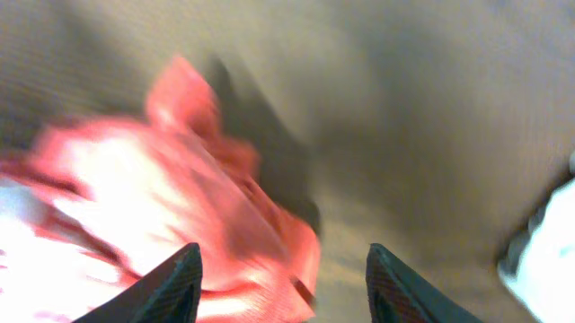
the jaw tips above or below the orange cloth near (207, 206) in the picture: below
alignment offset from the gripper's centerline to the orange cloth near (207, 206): 4.4 cm left / 2.1 cm down
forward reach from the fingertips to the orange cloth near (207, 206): 6.7 cm
